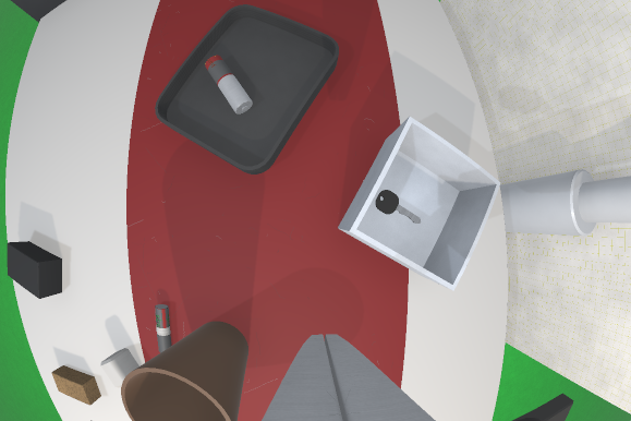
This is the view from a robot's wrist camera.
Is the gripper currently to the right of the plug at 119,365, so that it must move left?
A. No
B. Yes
B

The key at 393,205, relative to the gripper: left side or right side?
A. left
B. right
B

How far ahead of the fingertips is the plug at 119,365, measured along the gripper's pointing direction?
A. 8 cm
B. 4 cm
A

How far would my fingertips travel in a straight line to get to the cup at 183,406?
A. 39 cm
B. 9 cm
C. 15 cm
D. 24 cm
C

